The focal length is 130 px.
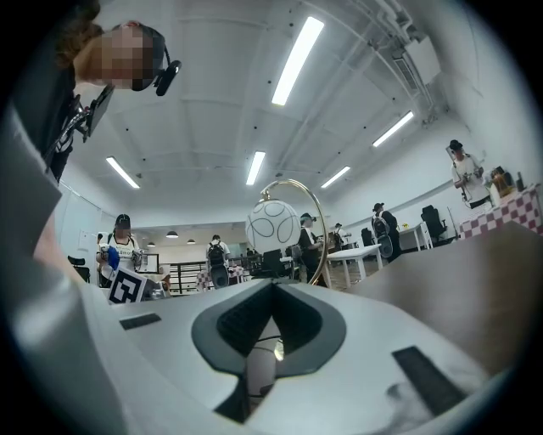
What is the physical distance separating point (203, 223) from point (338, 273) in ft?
14.193

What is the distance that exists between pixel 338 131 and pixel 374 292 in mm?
3527

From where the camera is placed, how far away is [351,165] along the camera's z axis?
3870mm

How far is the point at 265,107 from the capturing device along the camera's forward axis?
209.5 cm

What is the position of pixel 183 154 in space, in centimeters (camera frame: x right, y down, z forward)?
(-237.0, -166.5, 280.5)

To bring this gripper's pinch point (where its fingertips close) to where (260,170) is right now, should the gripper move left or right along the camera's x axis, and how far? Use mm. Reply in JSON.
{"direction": "left", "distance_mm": 387}

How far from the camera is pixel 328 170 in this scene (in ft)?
13.546

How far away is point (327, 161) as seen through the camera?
3727 mm

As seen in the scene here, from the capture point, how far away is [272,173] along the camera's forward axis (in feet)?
13.515

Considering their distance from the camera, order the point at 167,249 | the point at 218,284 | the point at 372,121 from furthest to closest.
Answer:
the point at 167,249
the point at 372,121
the point at 218,284

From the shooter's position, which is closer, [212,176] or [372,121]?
[372,121]

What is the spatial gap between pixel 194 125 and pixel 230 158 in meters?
1.298

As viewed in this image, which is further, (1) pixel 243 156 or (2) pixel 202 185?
(2) pixel 202 185

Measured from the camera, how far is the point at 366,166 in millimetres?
3733

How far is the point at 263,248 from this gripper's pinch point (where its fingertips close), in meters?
0.153

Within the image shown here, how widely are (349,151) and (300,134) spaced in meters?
1.781

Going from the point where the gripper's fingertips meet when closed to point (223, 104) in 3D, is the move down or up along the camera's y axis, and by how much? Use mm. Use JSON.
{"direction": "up", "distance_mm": 2250}

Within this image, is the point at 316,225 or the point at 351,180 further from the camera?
the point at 316,225

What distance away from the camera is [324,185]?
13.315 feet

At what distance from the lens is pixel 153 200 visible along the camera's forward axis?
3.288 meters

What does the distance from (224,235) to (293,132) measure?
508.1 centimetres

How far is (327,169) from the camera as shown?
13.433 feet

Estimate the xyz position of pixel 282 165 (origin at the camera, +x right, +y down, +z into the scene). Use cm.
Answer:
(32.2, -158.2, 376.6)

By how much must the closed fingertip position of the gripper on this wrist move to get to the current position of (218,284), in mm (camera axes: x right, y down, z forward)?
(-924, 1113, 1848)

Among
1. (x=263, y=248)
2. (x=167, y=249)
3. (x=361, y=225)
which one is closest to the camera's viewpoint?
(x=263, y=248)

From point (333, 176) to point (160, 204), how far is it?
557.7 cm

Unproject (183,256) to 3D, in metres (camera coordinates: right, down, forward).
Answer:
(-4.359, 1.944, 5.383)
